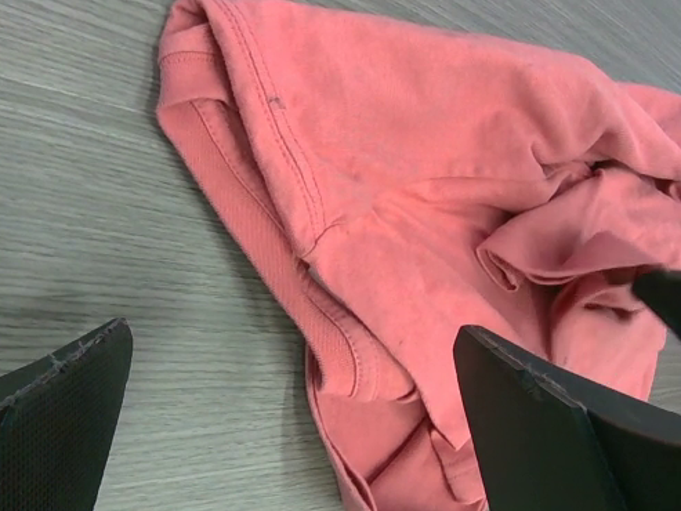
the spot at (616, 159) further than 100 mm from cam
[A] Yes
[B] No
[A]

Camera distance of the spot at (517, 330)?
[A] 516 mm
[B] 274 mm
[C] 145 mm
[B]

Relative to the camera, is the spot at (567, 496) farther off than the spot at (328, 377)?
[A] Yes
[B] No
[B]

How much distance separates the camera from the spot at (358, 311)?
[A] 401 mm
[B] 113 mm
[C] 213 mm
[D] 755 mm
[C]

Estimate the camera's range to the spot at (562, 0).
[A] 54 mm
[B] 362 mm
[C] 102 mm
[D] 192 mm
[B]

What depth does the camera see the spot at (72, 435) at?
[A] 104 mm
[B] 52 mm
[A]

